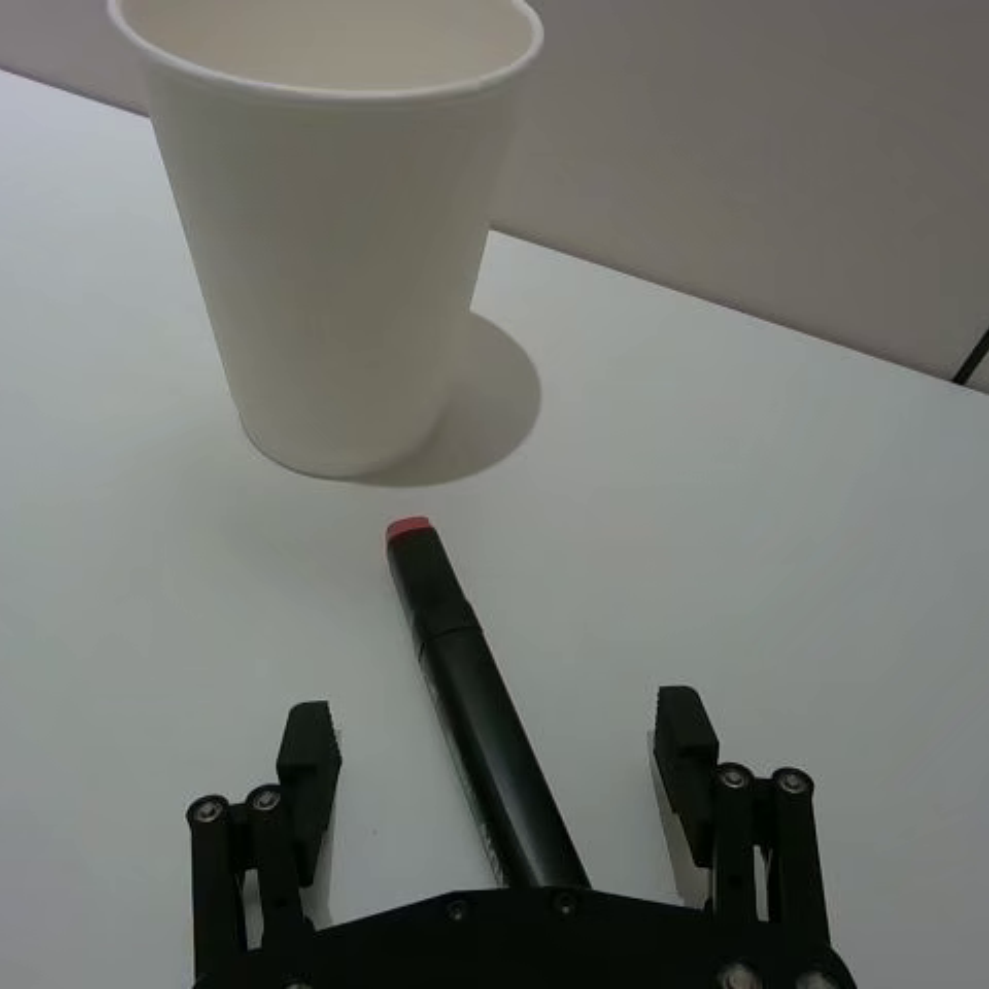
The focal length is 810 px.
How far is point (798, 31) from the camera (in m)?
0.243
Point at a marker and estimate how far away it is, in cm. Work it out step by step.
Pixel: (530, 849)
Endpoints: (443, 724), (510, 696)
Size in pixels = √((510 - 443)² + (724 - 696)²) = 73 px
Actual size ≈ 1.5 cm
Distance = focal length × actual size / size in pixels = 810 × 1.5 / 73 = 16.6 cm
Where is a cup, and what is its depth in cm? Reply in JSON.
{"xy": [334, 132], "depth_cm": 14.4}
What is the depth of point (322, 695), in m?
0.183
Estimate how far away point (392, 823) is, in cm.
16.6
